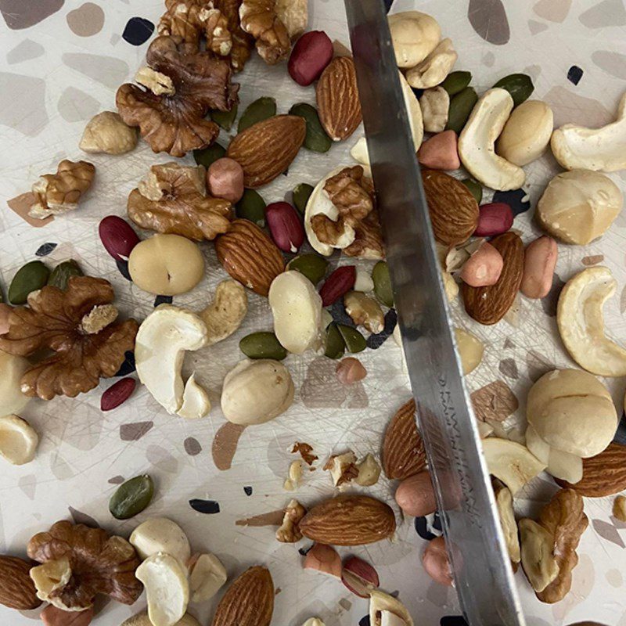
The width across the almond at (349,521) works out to 0.011 m.
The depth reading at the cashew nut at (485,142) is 0.244 m.
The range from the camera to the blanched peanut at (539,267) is 0.241 m.
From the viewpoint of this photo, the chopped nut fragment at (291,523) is 0.236 m away.
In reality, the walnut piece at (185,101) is 0.023 m wide.
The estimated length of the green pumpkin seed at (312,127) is 0.013 m.
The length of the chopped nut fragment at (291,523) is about 0.010 m.
